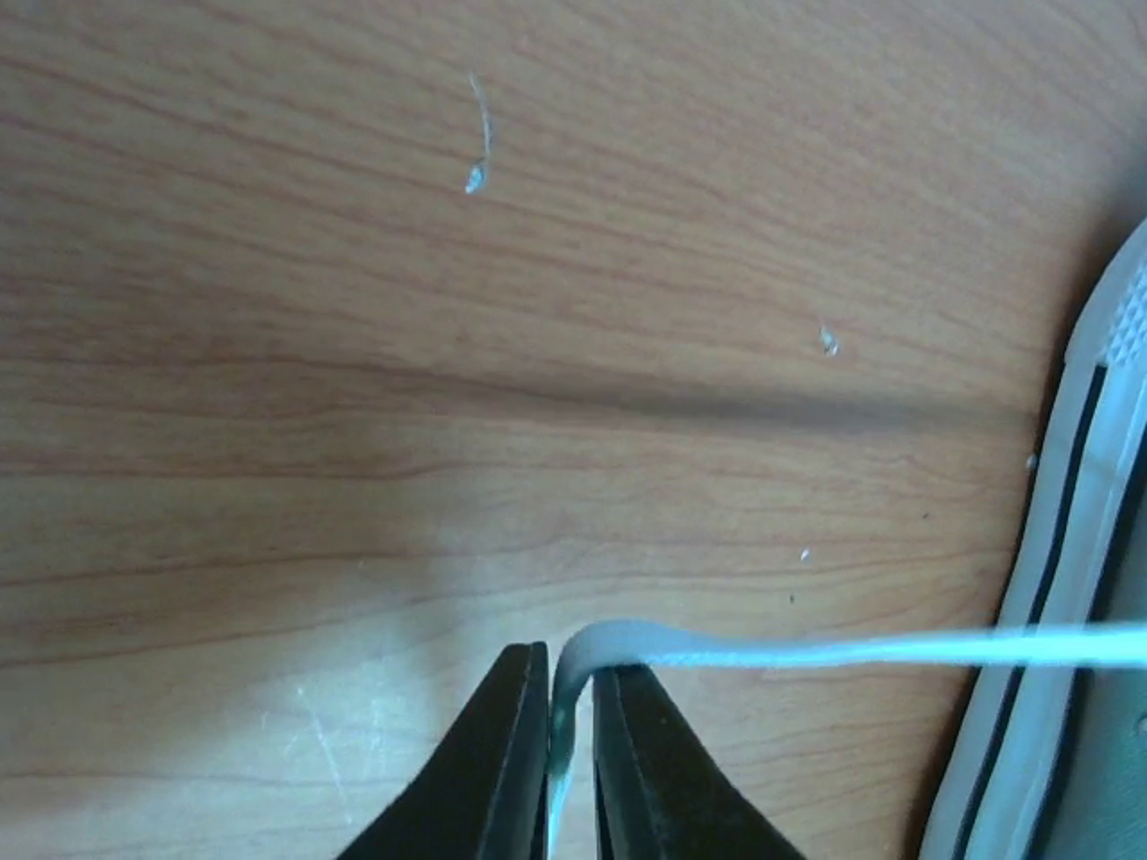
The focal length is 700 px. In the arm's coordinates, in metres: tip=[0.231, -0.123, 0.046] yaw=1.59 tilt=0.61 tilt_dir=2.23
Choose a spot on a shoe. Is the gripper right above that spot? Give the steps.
Shoe: at (990, 810)
Spot straight below the gripper: (476, 609)
Error right in the image ≈ 0.139 m
Error up in the image ≈ -0.075 m
Image right, in the arm's axes = (cos(yaw), sin(yaw)) = (cos(1.59), sin(1.59)) = (-0.019, 1.000)
Image up, in the arm's axes = (-sin(yaw), cos(yaw)) = (-1.000, -0.019)
Move = error right × image right + error up × image up = 0.139 × (-0.019, 1.000) + (-0.075) × (-1.000, -0.019) = (0.072, 0.140) m
New position = tip + move = (0.231, -0.123) + (0.072, 0.140) = (0.303, 0.017) m
Length of the move = √(0.072² + 0.140²) = 0.157 m
Lined up (within 0.02 m)? 0.157 ≥ 0.02, so no
